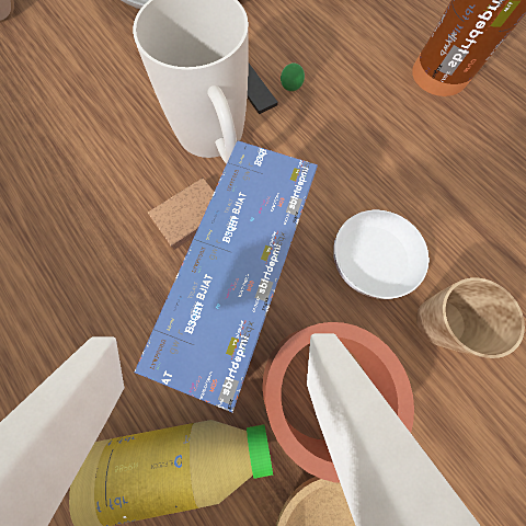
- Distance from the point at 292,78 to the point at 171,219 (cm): 19.3
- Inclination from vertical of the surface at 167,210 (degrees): 90
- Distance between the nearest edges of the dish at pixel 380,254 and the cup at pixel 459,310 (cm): 1.3
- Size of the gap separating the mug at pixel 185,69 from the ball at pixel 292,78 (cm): 5.3
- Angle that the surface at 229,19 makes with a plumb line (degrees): 0
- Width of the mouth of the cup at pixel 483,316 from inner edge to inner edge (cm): 5.2
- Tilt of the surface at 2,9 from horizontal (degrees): 89
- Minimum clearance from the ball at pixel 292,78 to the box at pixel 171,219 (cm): 13.7
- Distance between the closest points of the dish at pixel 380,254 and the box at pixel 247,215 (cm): 3.6
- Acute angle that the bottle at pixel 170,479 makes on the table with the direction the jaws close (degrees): 9
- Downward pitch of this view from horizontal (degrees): 74
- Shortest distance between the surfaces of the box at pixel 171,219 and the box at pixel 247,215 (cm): 0.9
